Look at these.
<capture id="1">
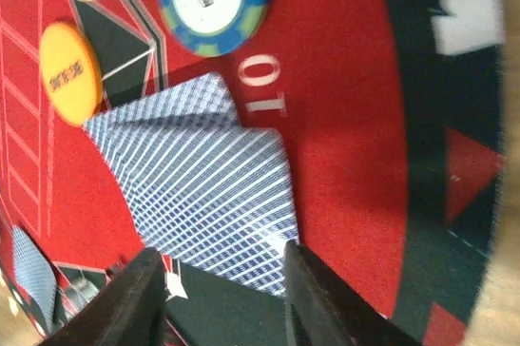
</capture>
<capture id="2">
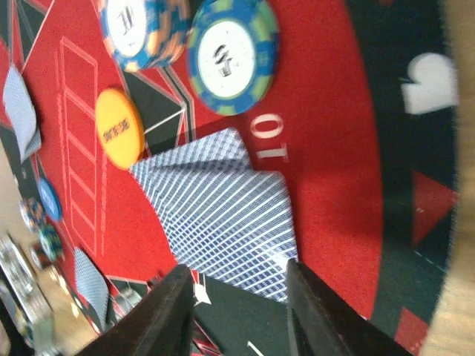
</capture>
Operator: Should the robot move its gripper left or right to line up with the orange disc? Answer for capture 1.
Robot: Left
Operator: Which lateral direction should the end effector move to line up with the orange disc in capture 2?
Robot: Left
